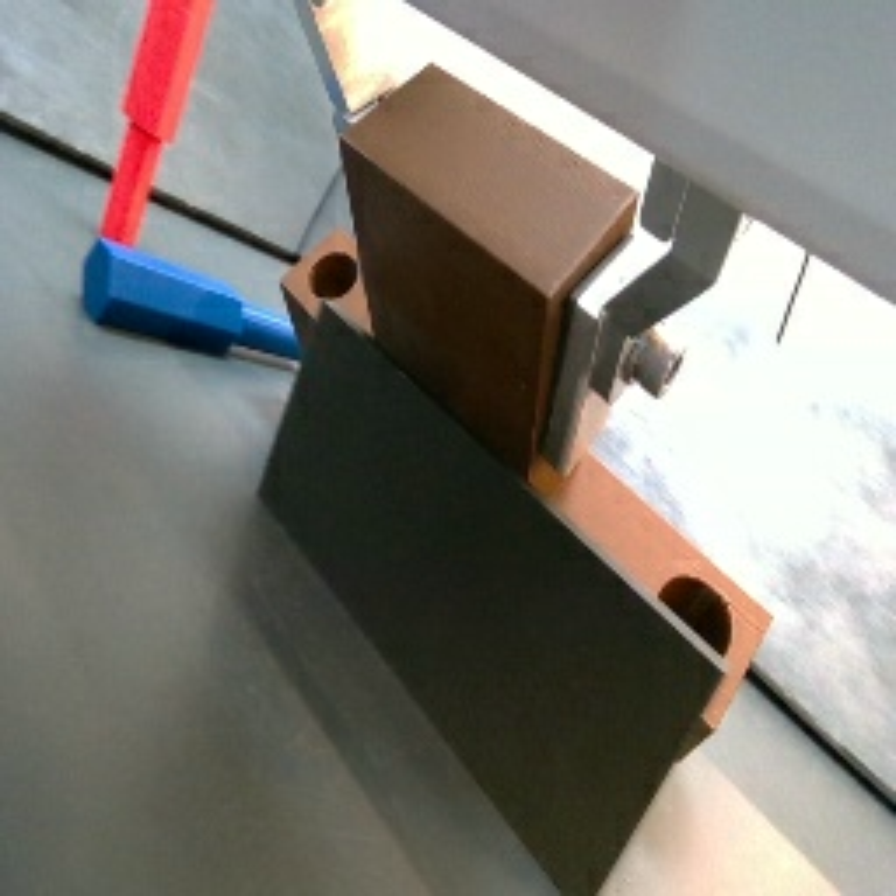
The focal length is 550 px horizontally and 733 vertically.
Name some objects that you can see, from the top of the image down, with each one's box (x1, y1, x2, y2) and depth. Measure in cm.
- brown block with holes: [343, 66, 637, 476], 11.1 cm
- brown block with holes: [284, 234, 770, 752], 16.7 cm
- blue screwdriver: [84, 238, 301, 360], 19.0 cm

